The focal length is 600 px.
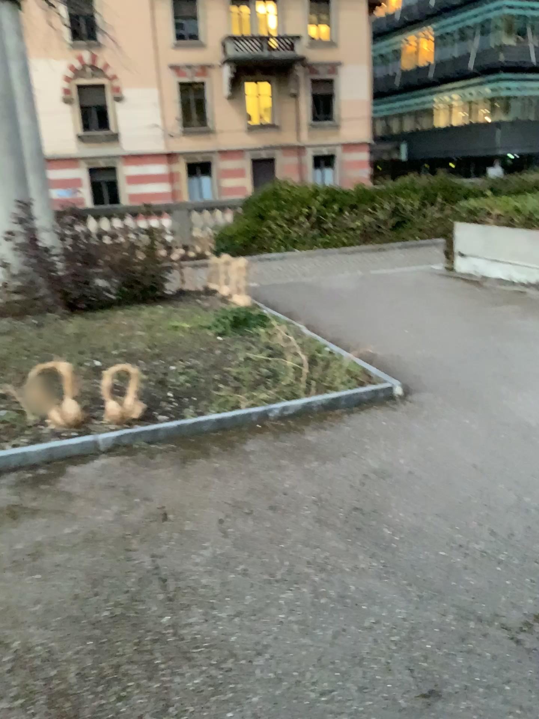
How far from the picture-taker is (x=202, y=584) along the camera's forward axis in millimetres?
2170

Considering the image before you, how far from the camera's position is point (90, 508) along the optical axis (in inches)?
108

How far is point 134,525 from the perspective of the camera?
8.44 feet

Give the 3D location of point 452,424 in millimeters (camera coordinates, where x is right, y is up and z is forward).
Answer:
(1025, -404, 3324)

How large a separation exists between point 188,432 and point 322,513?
3.70ft

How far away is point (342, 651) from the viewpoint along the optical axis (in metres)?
1.83

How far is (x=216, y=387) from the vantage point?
396 cm

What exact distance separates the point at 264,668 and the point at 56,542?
113 centimetres

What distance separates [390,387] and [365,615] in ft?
6.07

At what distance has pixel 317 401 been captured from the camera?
3.48m

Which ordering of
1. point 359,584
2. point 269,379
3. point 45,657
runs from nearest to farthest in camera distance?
point 45,657 → point 359,584 → point 269,379

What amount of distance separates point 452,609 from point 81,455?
2.07 m

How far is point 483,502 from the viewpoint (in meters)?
2.56

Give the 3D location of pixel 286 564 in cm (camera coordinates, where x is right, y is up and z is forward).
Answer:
(7, -80, 225)

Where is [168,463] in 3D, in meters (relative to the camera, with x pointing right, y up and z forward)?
(-0.52, -0.58, 3.11)

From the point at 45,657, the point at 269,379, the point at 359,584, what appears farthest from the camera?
the point at 269,379

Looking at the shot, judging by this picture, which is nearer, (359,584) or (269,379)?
(359,584)

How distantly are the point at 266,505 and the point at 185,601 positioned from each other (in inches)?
26.0

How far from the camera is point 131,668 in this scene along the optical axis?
183 centimetres

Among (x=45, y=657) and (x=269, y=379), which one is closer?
(x=45, y=657)

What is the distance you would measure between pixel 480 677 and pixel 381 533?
2.42 feet

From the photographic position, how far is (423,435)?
3.21 metres
